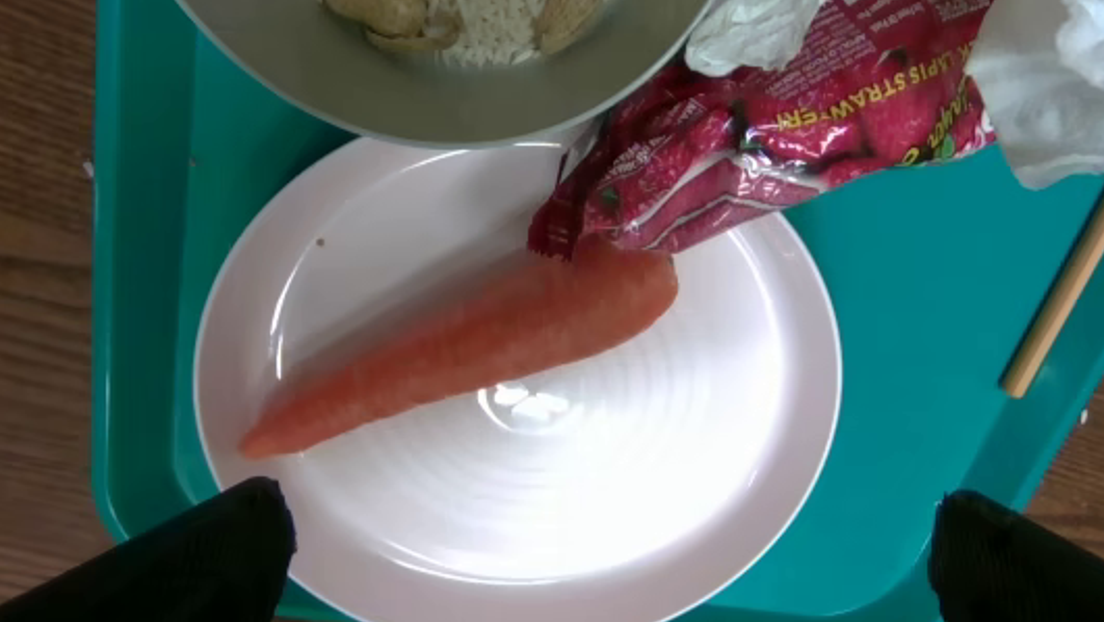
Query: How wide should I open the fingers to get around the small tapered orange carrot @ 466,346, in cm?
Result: It measures about 2.4 centimetres.
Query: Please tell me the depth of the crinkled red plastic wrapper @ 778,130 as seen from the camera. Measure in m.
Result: Looks like 0.137 metres.
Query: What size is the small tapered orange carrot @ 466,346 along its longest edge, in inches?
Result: Roughly 4.9 inches at its longest.
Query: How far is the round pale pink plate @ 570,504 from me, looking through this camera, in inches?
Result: Looks like 9.2 inches.
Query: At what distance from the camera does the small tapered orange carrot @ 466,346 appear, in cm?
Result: 17.8 centimetres, roughly.
